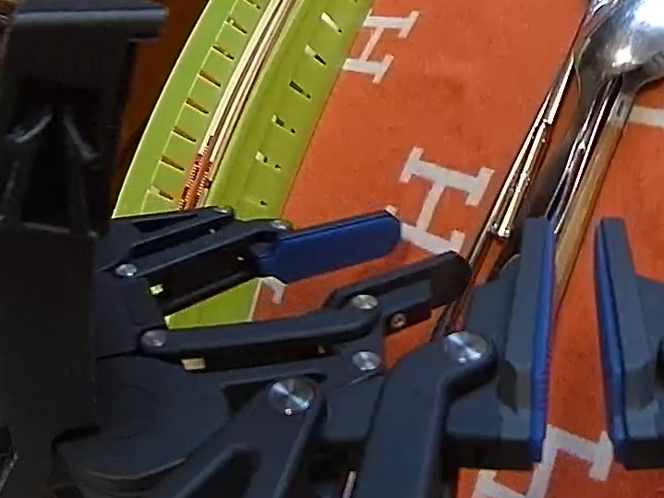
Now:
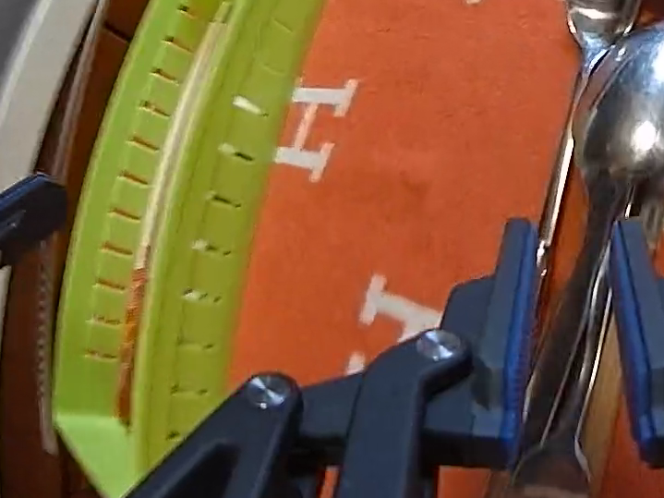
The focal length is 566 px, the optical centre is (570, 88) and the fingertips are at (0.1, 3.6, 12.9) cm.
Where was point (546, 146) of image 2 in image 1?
[556, 61]
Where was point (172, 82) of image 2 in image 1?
[253, 6]
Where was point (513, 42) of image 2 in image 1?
out of view
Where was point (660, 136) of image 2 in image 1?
[634, 57]
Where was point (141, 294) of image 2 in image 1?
[201, 171]
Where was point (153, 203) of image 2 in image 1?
[223, 102]
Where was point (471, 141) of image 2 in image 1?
[501, 58]
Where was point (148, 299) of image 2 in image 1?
[218, 165]
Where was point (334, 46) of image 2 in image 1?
out of view
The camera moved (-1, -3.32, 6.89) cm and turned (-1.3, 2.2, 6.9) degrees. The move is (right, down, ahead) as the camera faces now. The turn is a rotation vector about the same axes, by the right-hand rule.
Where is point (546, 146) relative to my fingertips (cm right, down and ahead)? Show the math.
Same point in image 1: (556, 61)
Lens distortion: small
With the camera's turn undone = (556, 61) rotated by (1.3, -2.2, -6.9) degrees = (530, 51)
Disparity in y = 51 - 146 = -95 px
Pixels from centre = 51 - 88 = -37 px
Depth = (focal length · move down - pixels from centre · move ahead) / disparity = (566 · (-3.32) - (-37) · 6.89) / (-95) = (-1879.12 - (-254.93)) / (-95) = -1624.19 / (-95) = 17.1 cm
Right of the camera = (x - centre x) · depth / focal length = (546 - 570) · 17.1 / 566 = -0.7 cm
Down from the camera = (y - centre y) · depth / focal length = (146 - 88) · 17.1 / 566 = 1.8 cm
From the fingertips = (right, down, depth) - fingertips = (-0.7, 1.8, 17.1) - (0.1, 3.6, 12.9) = (-0.8, -1.8, 4.2) cm
Would the fingertips close on that exact spot? no
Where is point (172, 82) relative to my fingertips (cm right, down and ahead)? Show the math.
Same point in image 1: (253, 6)
Lens distortion: too large to triangulate
Estimated depth ≈ 26.4 cm
Right of the camera ≈ -22.7 cm
Down from the camera ≈ -0.3 cm
From the fingertips = (right, down, depth) - fingertips = (-22.7, -0.3, 26.4) - (0.1, 3.6, 12.9) = (-22.8, -3.9, 13.5) cm
Would the fingertips close on that exact spot? no
